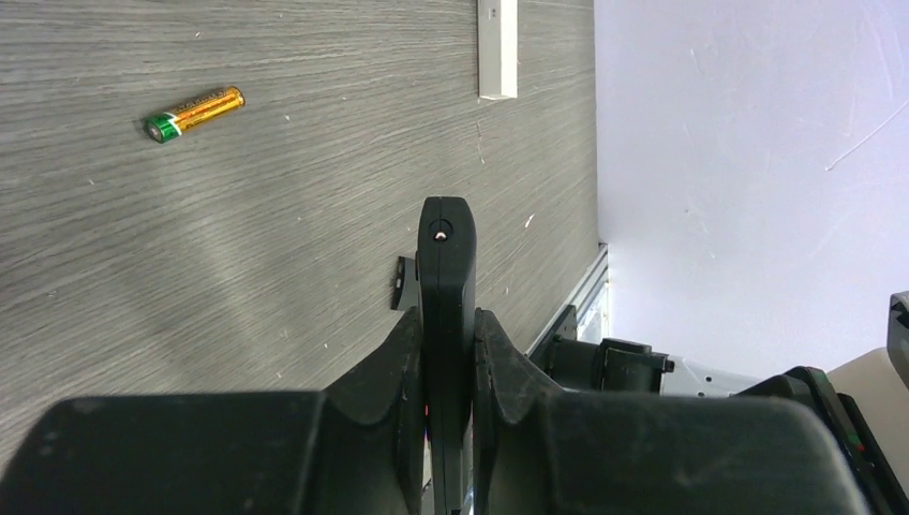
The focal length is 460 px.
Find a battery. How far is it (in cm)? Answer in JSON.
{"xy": [194, 113], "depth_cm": 19.1}
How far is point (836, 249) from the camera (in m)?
0.659
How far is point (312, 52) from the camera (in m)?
0.251
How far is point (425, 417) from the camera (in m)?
0.107
